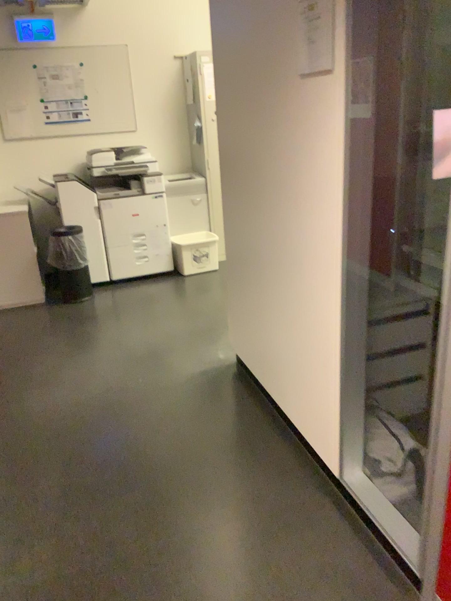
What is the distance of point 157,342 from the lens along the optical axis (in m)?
3.35

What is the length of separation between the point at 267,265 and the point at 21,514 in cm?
141

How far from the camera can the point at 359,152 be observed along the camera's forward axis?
1456 mm

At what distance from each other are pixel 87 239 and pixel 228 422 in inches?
98.9

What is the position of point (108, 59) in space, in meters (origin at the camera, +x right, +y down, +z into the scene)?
(-1.07, -2.17, 4.63)

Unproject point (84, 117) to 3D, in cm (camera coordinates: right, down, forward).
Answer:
(-129, -163, 464)

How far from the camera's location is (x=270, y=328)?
7.58 feet

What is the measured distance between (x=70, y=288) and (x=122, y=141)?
159 cm

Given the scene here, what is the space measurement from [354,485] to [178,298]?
2.56 metres

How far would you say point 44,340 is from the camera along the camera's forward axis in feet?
11.5

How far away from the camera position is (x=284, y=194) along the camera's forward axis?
192 cm

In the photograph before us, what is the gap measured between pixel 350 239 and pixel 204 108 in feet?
11.2

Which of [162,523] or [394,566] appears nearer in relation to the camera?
[394,566]

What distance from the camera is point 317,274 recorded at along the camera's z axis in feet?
5.83

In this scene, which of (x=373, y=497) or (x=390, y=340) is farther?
(x=390, y=340)

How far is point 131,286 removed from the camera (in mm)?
4457

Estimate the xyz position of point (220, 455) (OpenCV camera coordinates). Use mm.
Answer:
(-16, 710, 2205)

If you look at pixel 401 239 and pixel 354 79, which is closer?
pixel 354 79

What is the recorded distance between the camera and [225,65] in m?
2.28

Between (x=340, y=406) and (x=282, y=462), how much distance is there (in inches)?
20.6

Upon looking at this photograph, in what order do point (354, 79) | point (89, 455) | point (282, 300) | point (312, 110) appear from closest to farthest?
point (354, 79) < point (312, 110) < point (282, 300) < point (89, 455)

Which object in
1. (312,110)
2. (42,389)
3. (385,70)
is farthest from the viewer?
(42,389)

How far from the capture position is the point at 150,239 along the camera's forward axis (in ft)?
14.8
